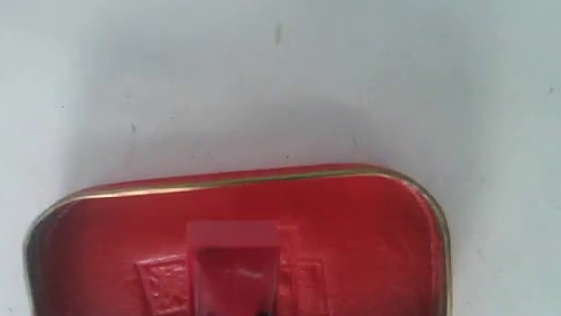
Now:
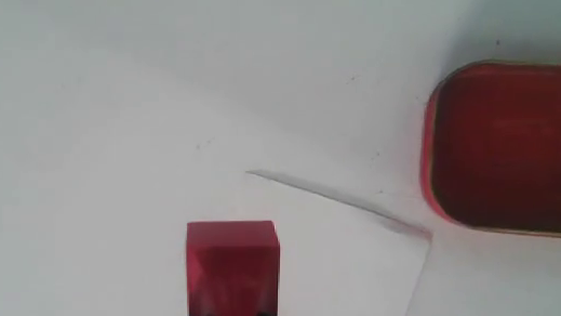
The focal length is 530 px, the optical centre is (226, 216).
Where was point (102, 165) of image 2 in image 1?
out of view
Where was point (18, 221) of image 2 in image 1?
out of view
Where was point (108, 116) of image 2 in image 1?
out of view
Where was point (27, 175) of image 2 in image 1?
out of view
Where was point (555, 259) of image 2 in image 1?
out of view
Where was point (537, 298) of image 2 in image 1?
out of view
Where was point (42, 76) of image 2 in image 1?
out of view
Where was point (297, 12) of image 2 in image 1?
out of view
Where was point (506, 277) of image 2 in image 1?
out of view
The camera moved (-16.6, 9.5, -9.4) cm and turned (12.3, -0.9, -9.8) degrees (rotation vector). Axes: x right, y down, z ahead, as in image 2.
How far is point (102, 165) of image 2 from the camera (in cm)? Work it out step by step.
Match in image 1: out of view, so can't triangulate
Depth ≈ 31.2 cm
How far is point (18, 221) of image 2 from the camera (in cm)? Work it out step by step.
Match in image 1: out of view, so can't triangulate
Depth ≈ 31.9 cm
